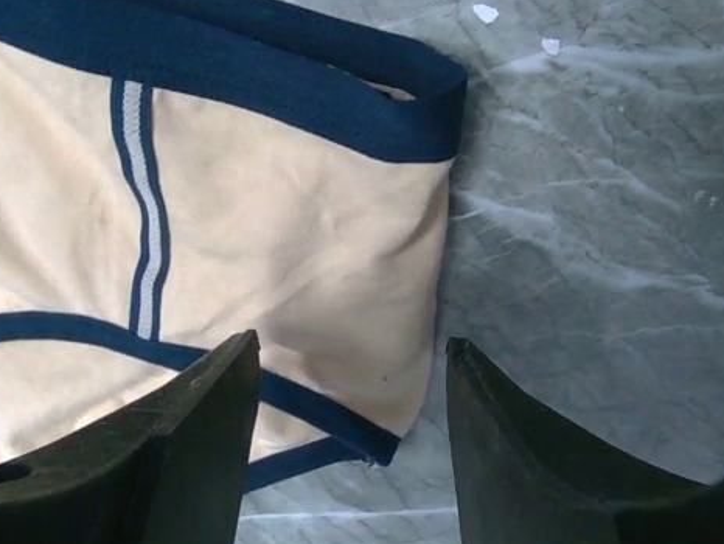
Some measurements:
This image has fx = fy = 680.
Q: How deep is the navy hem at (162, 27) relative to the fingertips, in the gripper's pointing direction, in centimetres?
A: 3.7 cm.
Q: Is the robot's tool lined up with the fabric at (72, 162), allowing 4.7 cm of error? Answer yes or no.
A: no
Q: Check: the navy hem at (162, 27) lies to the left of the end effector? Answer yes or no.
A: yes
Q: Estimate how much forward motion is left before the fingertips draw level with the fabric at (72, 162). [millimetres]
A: 35 mm.
